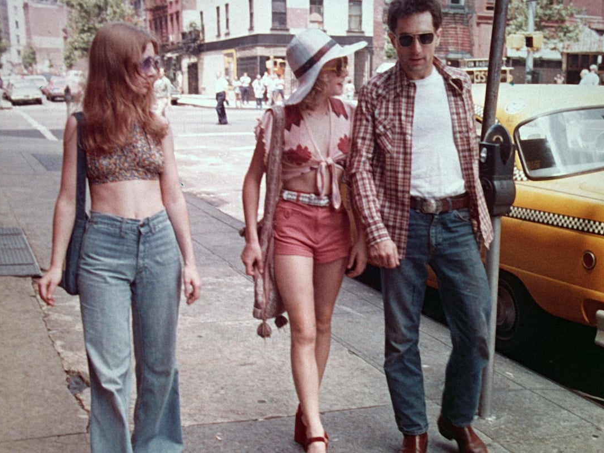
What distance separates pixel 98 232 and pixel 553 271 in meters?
2.86

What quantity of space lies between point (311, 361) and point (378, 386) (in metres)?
1.05

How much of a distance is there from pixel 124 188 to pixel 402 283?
125 centimetres

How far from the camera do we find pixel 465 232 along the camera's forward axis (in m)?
3.25

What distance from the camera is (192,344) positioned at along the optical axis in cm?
479

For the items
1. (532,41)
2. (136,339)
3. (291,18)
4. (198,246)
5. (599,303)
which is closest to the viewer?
(136,339)

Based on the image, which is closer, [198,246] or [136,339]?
[136,339]

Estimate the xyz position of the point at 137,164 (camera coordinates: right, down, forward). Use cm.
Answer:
(-60, -23, 279)

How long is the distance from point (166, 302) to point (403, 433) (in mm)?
1262

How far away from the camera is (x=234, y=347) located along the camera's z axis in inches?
187

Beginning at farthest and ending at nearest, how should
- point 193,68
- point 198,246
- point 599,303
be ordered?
point 193,68 > point 198,246 > point 599,303

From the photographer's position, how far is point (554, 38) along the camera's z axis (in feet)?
33.3

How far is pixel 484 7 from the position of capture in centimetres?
859

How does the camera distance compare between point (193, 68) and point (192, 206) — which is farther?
point (193, 68)

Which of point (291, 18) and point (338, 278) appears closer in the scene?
point (338, 278)

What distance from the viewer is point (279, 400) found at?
3.97 meters

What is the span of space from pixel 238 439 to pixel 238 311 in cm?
206

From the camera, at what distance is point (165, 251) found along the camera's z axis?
9.40ft

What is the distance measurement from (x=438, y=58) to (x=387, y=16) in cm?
30

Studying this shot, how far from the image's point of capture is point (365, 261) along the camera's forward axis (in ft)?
10.9

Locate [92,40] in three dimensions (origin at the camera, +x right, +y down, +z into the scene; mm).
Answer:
(-761, -676, 2756)

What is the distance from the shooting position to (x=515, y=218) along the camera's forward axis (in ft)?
15.8

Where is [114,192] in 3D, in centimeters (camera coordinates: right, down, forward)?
(-69, -12, 278)
